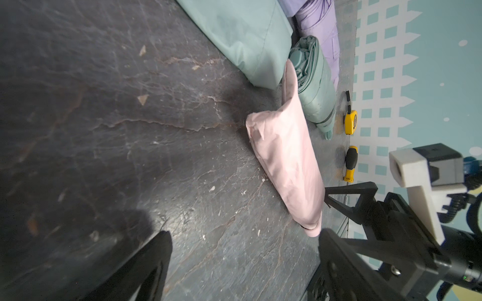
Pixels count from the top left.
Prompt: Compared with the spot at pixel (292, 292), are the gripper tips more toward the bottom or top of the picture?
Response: top

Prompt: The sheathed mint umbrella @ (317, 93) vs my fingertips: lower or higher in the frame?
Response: higher

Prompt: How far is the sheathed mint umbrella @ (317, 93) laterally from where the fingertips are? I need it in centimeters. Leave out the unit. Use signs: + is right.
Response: 9.0

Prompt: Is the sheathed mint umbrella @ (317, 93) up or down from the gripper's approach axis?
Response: up

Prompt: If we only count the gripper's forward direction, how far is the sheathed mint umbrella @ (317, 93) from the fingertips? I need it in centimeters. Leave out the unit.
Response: 14.8

